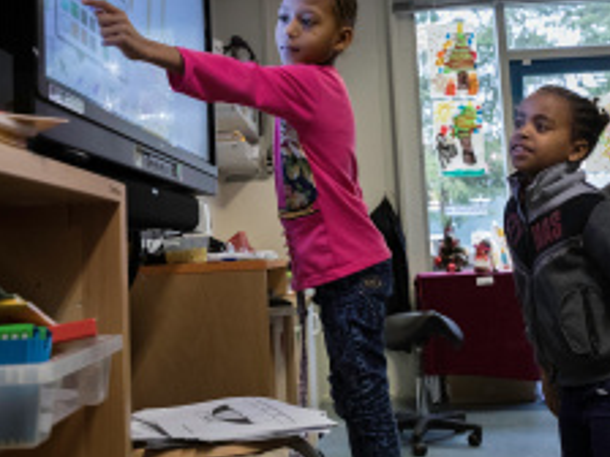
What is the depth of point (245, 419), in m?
1.10
